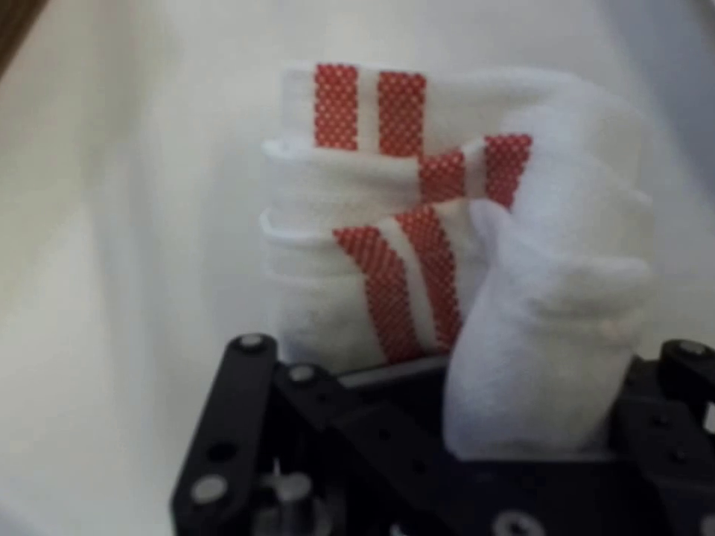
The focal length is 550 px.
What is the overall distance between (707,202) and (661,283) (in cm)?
2.6

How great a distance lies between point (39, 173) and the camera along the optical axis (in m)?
0.175

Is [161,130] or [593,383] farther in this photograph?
[161,130]

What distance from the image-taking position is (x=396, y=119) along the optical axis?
12.5 cm

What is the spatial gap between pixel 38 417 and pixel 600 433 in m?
0.170

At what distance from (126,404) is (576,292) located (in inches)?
5.62

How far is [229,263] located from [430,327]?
69 millimetres

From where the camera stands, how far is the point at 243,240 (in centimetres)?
16.9

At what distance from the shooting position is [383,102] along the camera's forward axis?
0.123m

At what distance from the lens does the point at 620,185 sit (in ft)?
0.357

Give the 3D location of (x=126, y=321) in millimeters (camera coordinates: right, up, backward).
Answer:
(-73, -17, -175)

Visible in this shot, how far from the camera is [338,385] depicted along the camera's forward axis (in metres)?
0.114

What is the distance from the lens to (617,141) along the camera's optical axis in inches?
4.52

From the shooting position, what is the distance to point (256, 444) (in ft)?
0.311

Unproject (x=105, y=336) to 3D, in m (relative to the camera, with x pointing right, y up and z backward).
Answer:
(-0.080, -0.022, -0.176)

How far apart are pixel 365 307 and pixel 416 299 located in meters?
0.013

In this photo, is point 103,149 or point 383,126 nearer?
point 383,126

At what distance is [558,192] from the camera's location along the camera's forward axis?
0.361ft

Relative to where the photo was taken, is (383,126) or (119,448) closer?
(383,126)

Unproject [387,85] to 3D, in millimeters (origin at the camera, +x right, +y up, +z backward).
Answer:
(7, 41, -122)

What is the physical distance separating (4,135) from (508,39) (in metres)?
0.158
